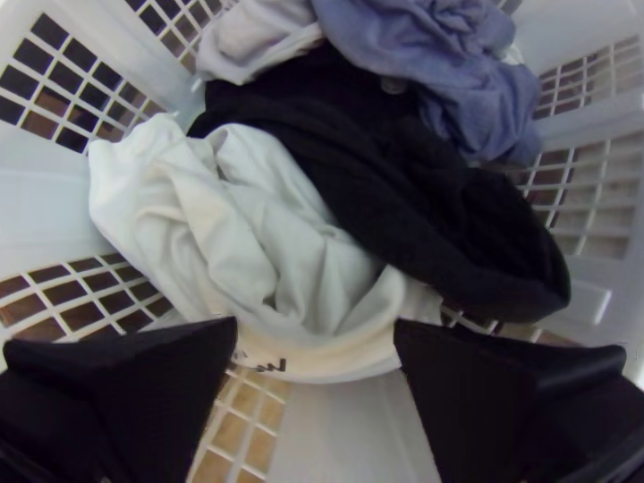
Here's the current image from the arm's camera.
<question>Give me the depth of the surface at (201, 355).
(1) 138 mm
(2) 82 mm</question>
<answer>(2) 82 mm</answer>
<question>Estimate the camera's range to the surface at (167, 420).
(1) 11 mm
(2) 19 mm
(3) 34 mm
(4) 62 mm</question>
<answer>(4) 62 mm</answer>
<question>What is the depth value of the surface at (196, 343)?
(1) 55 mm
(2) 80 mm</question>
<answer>(2) 80 mm</answer>
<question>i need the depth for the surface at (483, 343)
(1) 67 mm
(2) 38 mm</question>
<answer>(1) 67 mm</answer>
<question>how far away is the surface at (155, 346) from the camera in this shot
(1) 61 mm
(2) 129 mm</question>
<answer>(1) 61 mm</answer>
